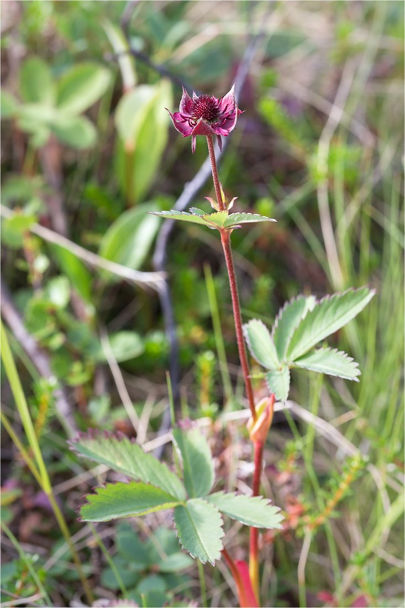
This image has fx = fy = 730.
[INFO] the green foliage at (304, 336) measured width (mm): 51
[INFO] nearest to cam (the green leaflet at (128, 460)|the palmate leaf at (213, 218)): palmate leaf
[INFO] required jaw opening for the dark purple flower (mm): 23
